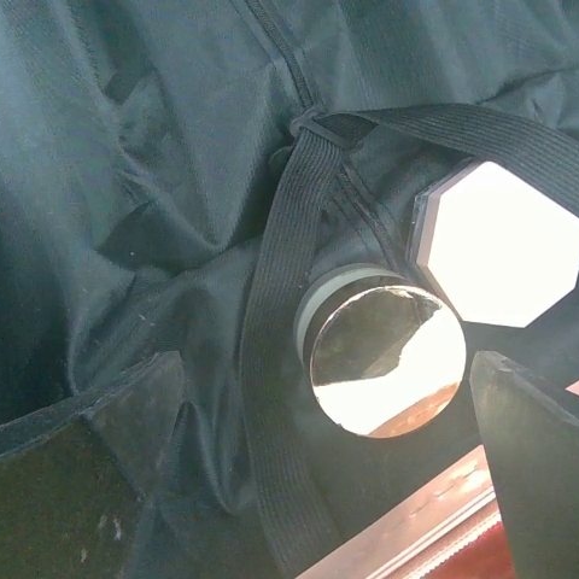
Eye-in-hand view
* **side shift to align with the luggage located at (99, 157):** 8cm left.
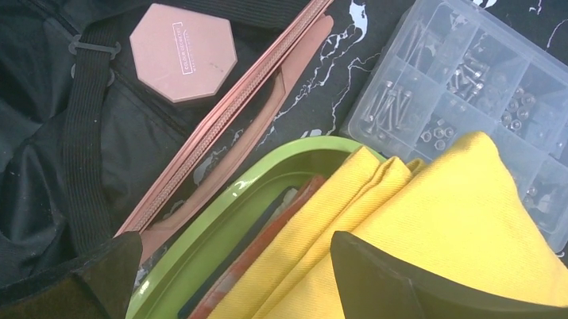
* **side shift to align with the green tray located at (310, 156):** 5cm right.
